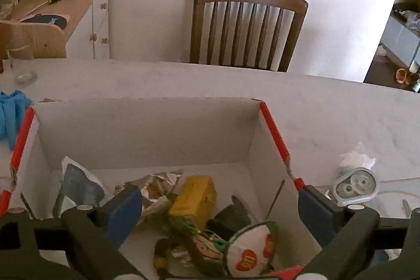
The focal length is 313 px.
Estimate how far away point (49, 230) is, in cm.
8.2
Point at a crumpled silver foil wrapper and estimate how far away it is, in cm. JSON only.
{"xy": [151, 186], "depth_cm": 30.9}
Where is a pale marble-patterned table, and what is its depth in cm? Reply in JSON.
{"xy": [369, 113], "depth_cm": 58.7}
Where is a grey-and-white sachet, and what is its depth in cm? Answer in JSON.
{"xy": [78, 186], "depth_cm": 30.5}
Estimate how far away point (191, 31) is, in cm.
113.6
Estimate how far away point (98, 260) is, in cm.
6.5
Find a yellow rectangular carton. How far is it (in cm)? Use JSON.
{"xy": [193, 196], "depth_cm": 32.4}
